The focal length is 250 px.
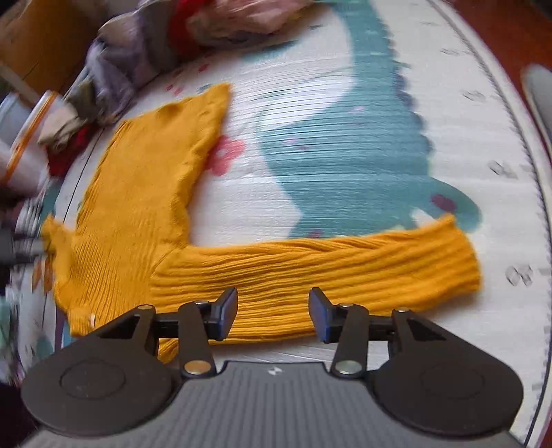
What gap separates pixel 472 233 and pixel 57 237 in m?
0.62

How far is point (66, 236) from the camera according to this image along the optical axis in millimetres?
366

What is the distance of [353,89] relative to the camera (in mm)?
244

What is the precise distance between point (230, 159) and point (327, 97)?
0.13 metres

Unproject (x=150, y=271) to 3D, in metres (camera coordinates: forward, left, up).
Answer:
(0.246, 0.125, -0.038)

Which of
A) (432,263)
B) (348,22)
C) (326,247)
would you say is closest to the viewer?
(432,263)

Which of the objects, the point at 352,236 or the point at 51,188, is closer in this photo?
the point at 352,236

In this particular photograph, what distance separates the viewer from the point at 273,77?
0.30 meters

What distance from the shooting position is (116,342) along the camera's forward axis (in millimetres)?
60

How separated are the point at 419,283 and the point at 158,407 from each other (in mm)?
171

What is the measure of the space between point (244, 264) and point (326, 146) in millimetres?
132

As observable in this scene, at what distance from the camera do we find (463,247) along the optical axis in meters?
0.15

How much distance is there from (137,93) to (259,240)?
0.53m

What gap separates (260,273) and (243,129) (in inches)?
6.95

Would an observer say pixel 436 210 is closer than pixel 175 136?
Yes

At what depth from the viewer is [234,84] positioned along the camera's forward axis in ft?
1.09

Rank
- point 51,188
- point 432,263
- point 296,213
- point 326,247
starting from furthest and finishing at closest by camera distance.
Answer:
point 51,188 > point 296,213 > point 326,247 > point 432,263

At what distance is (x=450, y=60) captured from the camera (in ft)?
0.68

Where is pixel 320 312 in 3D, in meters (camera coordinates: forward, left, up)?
(0.103, -0.020, -0.032)

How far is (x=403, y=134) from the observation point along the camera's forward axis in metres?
0.20

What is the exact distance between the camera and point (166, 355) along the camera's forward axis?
0.597 feet

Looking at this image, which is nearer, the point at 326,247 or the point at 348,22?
the point at 326,247

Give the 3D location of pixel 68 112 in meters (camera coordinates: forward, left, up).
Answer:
(0.502, 0.580, 0.347)
